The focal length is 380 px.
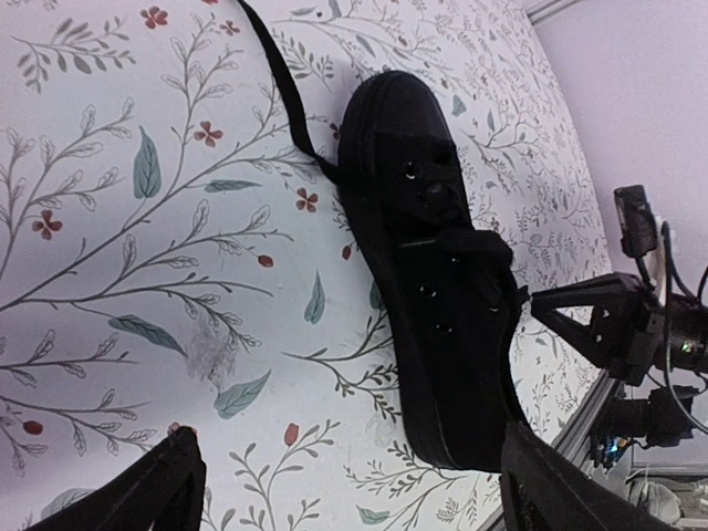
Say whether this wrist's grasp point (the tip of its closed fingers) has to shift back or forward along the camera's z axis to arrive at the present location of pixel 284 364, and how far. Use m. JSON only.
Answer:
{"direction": "forward", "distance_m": 0.079}

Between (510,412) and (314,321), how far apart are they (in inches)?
4.61

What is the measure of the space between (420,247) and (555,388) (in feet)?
0.944

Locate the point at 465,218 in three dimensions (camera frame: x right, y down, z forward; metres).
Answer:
(0.064, -0.024, 0.204)

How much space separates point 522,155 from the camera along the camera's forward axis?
39.3cm

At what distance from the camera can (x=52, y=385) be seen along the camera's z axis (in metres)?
0.108

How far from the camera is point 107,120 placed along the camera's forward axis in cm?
13.7

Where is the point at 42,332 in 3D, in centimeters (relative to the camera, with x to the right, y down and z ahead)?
(-11.8, 2.8, 10.9)

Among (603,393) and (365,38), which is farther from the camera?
(603,393)

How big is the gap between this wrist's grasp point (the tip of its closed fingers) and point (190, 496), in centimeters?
4.7

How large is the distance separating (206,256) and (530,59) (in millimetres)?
619

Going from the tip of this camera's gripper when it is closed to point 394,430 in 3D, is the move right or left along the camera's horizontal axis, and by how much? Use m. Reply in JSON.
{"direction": "right", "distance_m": 0.025}

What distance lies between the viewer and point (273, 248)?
18.1 centimetres

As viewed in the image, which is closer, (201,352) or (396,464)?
(201,352)

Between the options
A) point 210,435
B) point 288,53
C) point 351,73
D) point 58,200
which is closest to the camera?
point 58,200

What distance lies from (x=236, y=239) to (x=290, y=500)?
13.0 centimetres

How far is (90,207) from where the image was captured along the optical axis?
5.08 inches

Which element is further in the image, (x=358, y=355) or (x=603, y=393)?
(x=603, y=393)

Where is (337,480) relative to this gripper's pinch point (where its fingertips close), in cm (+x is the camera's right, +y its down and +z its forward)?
(-0.7, 6.5, 8.3)

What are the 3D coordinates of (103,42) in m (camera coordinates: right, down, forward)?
(-0.122, -0.108, 0.137)

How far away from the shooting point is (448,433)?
0.188 meters

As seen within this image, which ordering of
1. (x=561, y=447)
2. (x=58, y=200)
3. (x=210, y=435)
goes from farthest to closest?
(x=561, y=447) → (x=210, y=435) → (x=58, y=200)

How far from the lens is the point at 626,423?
0.427m

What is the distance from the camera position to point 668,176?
20.10 inches

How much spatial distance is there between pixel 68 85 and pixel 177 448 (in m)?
0.159

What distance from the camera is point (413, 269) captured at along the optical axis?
0.190 meters

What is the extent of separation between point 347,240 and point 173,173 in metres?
0.100
